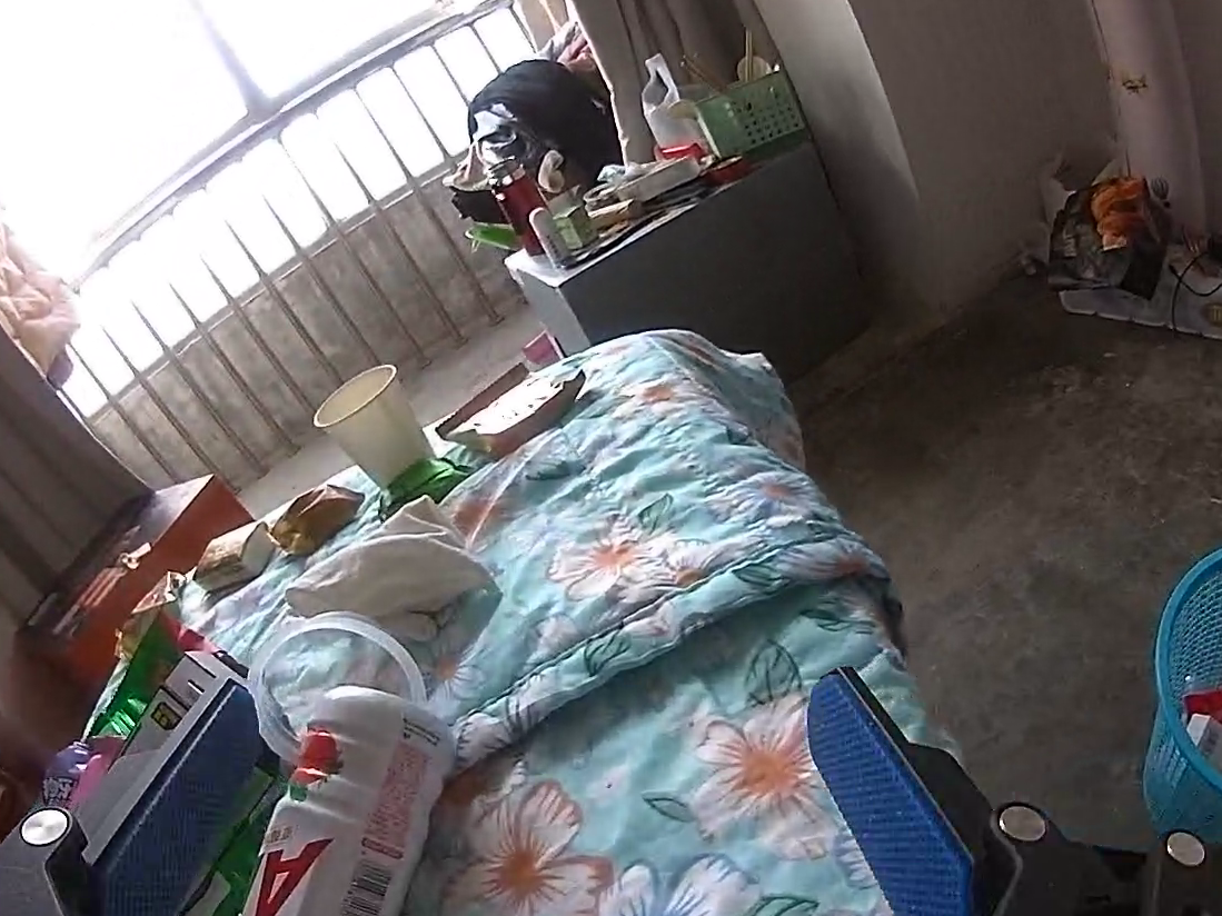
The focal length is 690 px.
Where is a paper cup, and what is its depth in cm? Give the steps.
Pixel: (370, 419)
Opposite edges: (342, 449), (411, 405)
Apparent size = √((411 − 342)² + (449 − 405)²) = 82 px
True size ≈ 6.2 cm
Distance = focal length × true size / apparent size = 690 × 6.2 / 82 = 52.2 cm
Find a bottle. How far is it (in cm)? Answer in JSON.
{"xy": [370, 756], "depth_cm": 25.1}
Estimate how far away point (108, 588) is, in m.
1.044
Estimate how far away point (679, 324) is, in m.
1.142
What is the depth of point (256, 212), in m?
2.089
